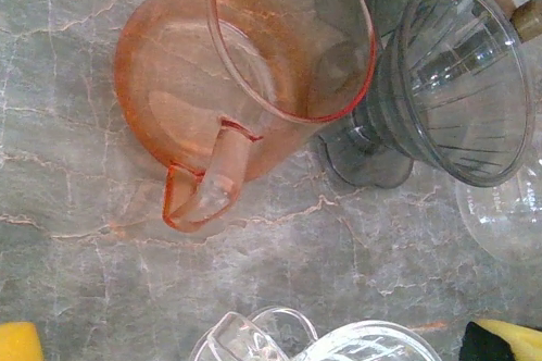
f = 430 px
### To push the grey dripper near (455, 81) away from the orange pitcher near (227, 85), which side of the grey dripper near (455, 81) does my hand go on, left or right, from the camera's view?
left

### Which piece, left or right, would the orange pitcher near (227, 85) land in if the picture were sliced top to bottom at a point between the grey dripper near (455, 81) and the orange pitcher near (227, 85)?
left

